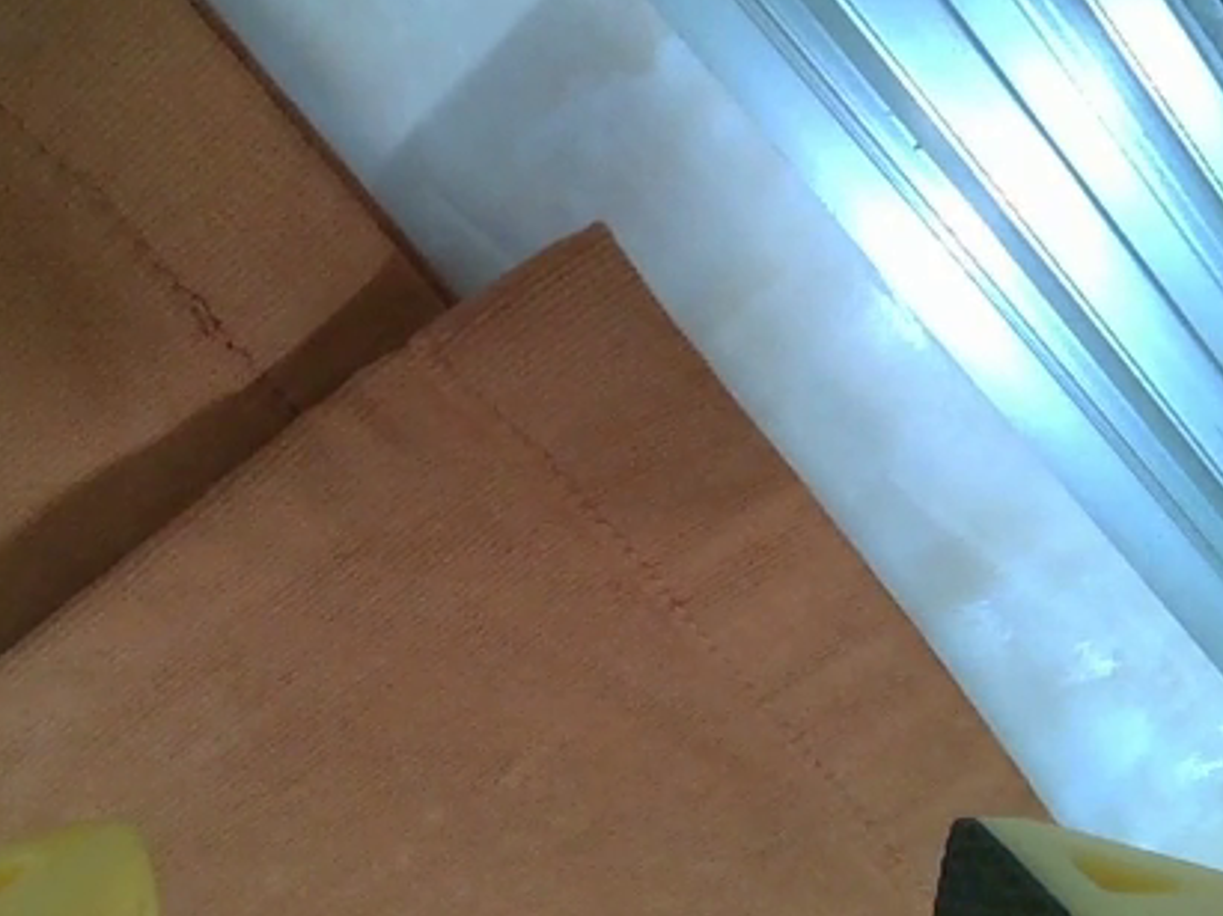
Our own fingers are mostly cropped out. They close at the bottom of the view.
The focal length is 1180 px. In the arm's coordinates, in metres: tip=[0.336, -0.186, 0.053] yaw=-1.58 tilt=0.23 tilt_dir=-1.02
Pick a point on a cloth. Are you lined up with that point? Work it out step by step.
Cloth: at (543, 771)
Where the gripper would land: (477, 619)
Offset right in the image ≈ 0.007 m
Offset up in the image ≈ -0.023 m
Image right, in the arm's axes = (cos(yaw), sin(yaw)) = (cos(-1.58), sin(-1.58)) = (-0.009, -1.000)
Image up, in the arm's axes = (-sin(yaw), cos(yaw)) = (1.000, -0.009)
Move = offset right × image right + offset up × image up = 0.007 × (-0.009, -1.000) + (-0.023) × (1.000, -0.009) = (-0.023, -0.007) m
Goal = tip + move = (0.336, -0.186) + (-0.023, -0.007) = (0.313, -0.193) m
Length of the move = √((-0.023)² + (-0.007)²) = 0.024 m
Lined up (within 0.02 m)? 0.024 ≥ 0.02, so no
